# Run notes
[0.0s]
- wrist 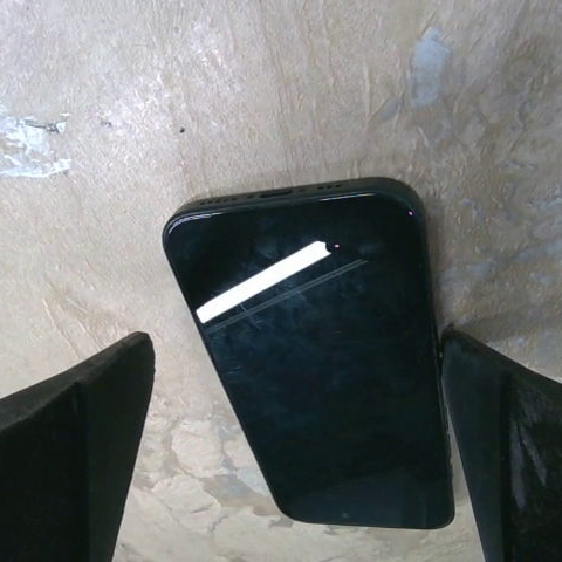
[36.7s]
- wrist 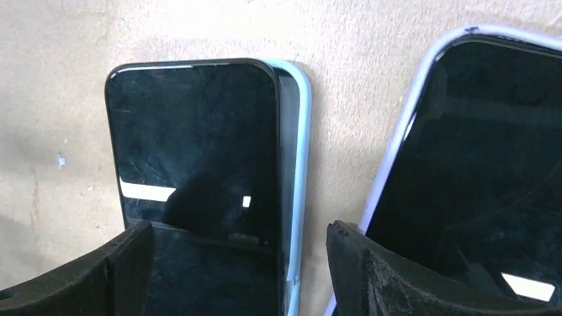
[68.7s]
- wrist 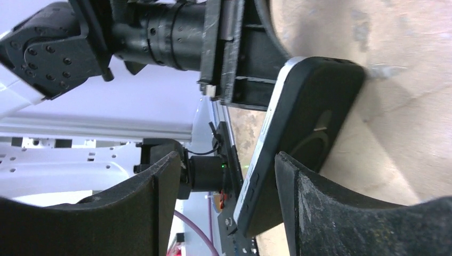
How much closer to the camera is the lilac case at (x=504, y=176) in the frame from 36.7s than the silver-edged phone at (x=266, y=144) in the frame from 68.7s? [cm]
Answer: 3.3 cm
